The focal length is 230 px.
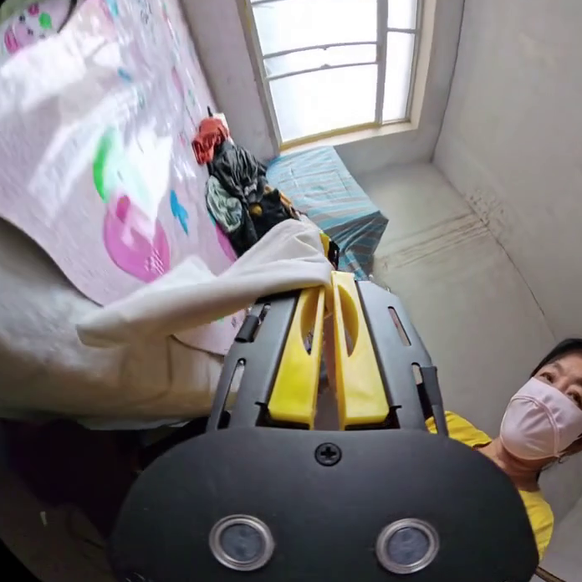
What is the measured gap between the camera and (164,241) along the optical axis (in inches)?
17.97

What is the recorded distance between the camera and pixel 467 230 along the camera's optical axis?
8.688 ft

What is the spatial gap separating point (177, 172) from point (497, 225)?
372.6 cm

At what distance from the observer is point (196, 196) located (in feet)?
2.546

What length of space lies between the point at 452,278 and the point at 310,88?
295.1 centimetres

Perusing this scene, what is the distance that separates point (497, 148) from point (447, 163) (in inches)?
40.71

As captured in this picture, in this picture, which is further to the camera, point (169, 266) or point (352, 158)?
point (352, 158)

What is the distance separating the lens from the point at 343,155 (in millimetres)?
2895

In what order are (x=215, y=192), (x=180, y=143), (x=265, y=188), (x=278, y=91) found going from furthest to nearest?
(x=278, y=91) → (x=265, y=188) → (x=215, y=192) → (x=180, y=143)

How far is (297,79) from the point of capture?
2.092 m

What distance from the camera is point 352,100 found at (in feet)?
7.921

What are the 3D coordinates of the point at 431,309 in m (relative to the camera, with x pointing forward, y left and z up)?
(2.405, -1.599, -0.234)

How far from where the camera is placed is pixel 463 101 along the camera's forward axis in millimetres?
1948

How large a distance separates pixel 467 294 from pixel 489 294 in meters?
0.343

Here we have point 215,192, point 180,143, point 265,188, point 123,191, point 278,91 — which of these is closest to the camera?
point 123,191

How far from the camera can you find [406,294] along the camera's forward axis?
251.9cm

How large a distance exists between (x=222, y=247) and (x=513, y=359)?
3.270 metres

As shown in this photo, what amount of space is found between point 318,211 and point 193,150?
1.500 meters

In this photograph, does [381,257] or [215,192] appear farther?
[381,257]

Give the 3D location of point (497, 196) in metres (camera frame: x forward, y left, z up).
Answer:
(2.205, -2.741, 1.253)

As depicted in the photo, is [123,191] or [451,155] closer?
[123,191]

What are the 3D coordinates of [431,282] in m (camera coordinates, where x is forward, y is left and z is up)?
(2.522, -1.680, 0.092)

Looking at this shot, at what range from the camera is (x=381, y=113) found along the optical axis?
2566 mm
